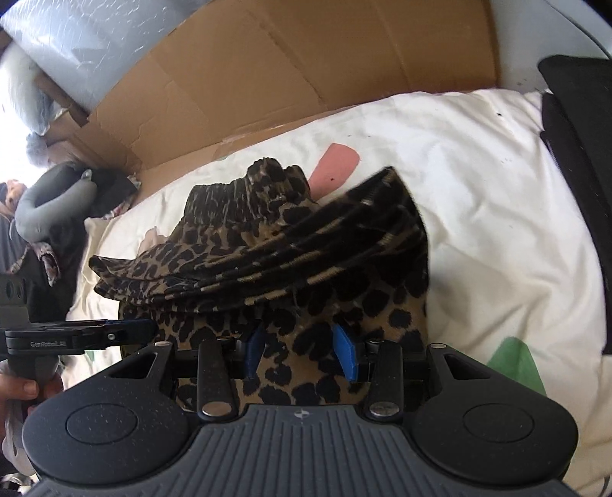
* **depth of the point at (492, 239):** 16.5 cm.
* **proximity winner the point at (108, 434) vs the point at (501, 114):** The point at (108, 434).
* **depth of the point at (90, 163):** 59.5 cm.
